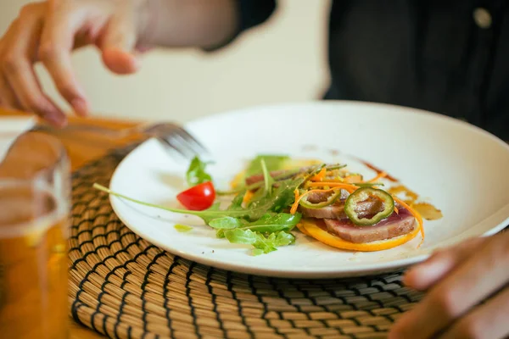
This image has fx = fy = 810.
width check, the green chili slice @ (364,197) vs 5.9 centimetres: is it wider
no

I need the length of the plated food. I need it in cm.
around 19.6 centimetres

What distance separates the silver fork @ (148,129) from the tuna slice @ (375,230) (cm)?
around 22.7 centimetres

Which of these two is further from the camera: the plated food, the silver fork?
the silver fork

